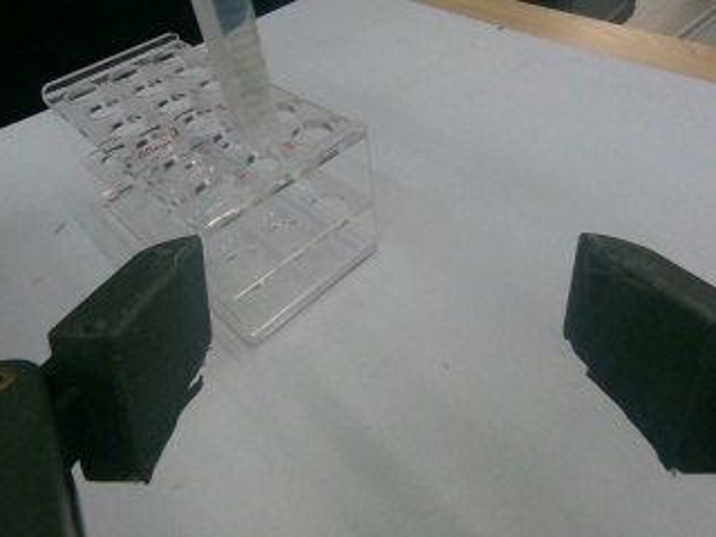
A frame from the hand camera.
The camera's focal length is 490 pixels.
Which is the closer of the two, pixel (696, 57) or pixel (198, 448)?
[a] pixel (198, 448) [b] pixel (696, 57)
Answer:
[a] pixel (198, 448)
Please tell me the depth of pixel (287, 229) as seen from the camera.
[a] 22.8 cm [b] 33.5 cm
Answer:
[a] 22.8 cm
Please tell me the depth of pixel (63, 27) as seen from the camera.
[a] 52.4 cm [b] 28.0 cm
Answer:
[a] 52.4 cm
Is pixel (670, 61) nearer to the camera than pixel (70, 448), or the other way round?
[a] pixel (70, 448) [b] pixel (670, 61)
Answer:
[a] pixel (70, 448)
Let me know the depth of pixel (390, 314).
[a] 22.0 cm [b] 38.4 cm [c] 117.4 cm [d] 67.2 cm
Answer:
[a] 22.0 cm
